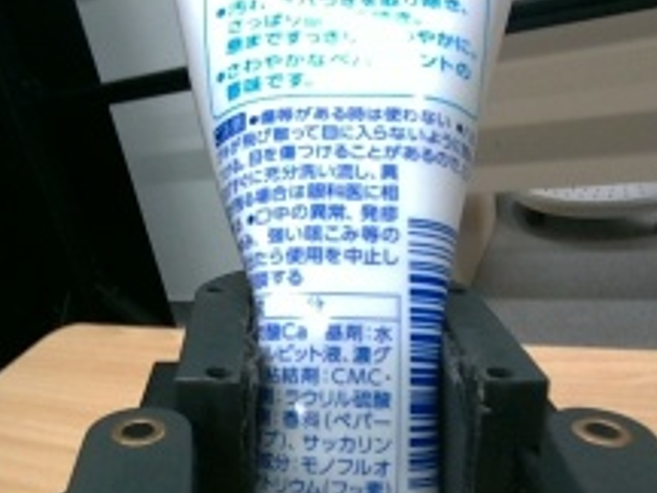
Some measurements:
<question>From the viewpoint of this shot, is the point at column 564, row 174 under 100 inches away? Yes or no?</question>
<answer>yes</answer>
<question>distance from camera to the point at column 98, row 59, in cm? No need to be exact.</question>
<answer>143 centimeters</answer>
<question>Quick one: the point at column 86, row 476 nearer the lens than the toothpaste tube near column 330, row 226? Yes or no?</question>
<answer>yes</answer>
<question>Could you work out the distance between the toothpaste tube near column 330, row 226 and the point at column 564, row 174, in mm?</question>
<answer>1258 millimeters</answer>
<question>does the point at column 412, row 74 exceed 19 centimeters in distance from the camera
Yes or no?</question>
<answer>no</answer>
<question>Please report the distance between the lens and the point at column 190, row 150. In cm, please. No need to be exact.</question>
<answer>139 centimeters</answer>
